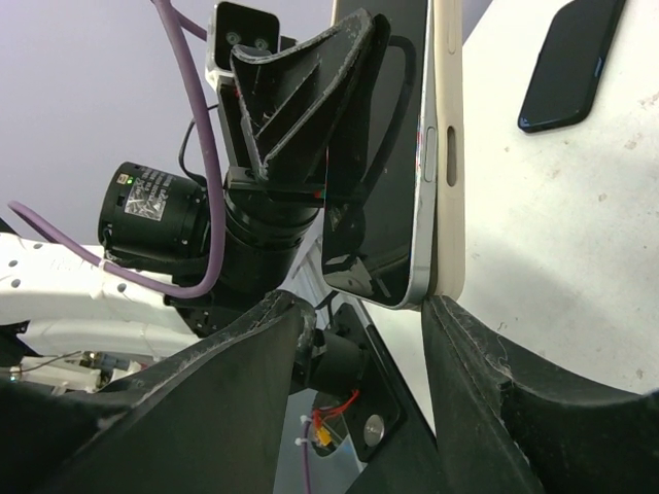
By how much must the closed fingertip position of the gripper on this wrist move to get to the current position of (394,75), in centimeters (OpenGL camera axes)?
(1.3, 7.8, -0.7)

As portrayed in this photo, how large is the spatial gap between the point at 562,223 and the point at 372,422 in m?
0.260

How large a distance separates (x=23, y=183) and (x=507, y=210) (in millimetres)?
603

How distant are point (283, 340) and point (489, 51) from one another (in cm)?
55.0

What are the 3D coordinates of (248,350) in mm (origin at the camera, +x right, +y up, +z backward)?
(-17, -22, -95)

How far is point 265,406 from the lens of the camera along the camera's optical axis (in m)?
0.107

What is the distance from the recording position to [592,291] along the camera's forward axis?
307 millimetres

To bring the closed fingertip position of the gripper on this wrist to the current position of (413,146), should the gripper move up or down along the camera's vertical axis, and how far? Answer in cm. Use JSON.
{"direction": "up", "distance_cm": 5.0}

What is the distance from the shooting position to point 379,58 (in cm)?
16.6

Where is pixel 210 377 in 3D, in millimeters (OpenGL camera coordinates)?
(-20, -23, -80)

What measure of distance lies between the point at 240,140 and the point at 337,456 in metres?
0.374

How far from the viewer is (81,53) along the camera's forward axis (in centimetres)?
56.3

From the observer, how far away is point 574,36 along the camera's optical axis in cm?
41.5

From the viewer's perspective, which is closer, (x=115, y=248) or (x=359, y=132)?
(x=359, y=132)

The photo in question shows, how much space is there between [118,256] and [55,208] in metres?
0.411

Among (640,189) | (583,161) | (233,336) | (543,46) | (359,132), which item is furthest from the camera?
(543,46)

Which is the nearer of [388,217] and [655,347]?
[388,217]

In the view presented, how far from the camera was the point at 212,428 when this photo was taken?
72 mm

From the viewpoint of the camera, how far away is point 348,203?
0.188 m

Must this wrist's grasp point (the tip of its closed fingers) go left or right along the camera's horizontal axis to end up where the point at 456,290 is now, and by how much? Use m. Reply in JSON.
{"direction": "right", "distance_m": 0.032}

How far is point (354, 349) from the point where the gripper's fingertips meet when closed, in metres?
0.350

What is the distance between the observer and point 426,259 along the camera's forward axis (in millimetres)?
140

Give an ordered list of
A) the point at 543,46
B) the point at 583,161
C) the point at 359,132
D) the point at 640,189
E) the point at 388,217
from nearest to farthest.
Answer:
1. the point at 388,217
2. the point at 359,132
3. the point at 640,189
4. the point at 583,161
5. the point at 543,46

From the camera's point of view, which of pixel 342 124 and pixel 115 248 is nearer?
pixel 342 124

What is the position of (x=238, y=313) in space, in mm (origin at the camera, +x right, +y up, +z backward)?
(-65, -48, -329)

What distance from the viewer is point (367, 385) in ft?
1.544

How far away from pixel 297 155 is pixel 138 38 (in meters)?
0.486
